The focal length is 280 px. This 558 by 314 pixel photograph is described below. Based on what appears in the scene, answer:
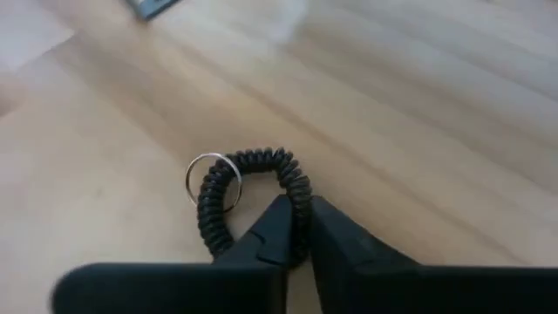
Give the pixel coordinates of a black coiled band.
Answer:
[253, 196]

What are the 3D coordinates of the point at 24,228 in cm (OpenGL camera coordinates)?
(-10.0, -2.8, -11.0)

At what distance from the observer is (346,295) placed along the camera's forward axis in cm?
6.2

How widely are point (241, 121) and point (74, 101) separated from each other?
0.283 ft

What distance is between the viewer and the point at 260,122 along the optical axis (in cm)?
13.5

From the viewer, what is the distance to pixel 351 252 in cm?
6.4

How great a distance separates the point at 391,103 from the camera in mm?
140

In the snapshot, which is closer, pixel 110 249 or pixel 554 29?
pixel 110 249

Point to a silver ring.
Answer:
(214, 178)

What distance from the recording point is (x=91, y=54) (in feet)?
0.514

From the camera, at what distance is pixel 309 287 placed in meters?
0.100

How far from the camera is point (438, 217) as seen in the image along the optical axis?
11.2 cm

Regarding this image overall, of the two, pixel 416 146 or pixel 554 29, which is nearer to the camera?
pixel 416 146

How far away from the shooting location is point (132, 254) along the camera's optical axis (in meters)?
0.106

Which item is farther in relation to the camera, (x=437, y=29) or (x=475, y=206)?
(x=437, y=29)

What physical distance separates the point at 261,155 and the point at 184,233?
0.043 metres

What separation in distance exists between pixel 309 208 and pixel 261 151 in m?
0.031

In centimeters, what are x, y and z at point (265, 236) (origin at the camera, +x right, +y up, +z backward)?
(-0.3, -2.0, -7.1)

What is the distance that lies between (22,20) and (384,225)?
9.21 inches
